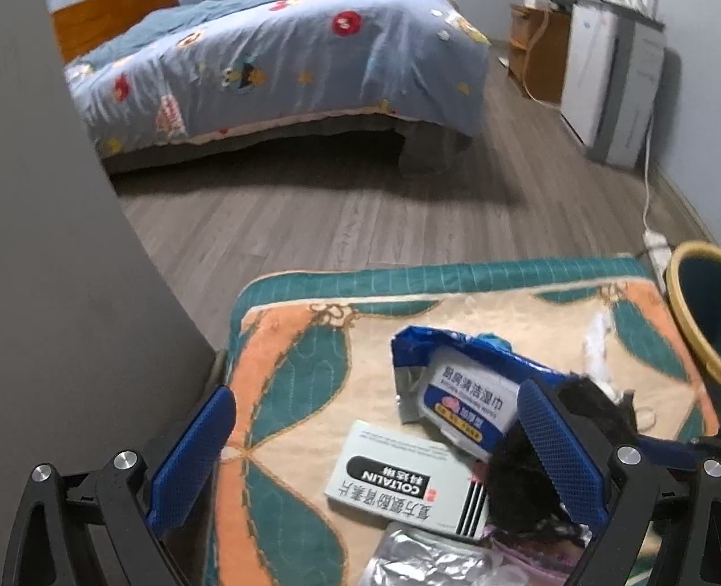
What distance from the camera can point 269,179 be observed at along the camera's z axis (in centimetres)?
101.1

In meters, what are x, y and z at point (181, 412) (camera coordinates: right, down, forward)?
(-0.254, 0.169, 0.432)

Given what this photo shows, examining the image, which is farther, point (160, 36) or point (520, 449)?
point (160, 36)

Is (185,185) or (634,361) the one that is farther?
(185,185)

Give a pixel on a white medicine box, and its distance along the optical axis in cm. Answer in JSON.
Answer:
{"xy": [401, 474], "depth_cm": 24.3}

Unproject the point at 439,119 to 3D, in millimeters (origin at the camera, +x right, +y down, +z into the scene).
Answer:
(189, -425, 770)

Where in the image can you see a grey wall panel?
[36, 251]

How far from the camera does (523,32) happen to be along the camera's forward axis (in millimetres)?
1252

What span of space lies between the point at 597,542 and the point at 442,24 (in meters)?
0.912

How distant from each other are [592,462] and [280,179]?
106.3 centimetres

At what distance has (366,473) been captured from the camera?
24.5cm

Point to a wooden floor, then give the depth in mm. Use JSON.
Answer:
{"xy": [350, 217], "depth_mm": 852}

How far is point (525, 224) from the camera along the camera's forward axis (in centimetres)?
78.9

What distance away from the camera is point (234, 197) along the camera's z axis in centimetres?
97.0

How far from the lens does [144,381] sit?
0.360 m

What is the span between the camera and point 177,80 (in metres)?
0.835

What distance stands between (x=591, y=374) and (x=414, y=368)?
0.166 metres

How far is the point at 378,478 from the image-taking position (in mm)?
242

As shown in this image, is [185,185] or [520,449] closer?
[520,449]

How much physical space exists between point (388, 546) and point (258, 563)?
0.106 m

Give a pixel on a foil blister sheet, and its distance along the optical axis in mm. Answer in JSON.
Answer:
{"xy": [424, 571], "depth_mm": 196}

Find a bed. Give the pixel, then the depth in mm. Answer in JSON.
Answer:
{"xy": [276, 63], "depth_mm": 770}
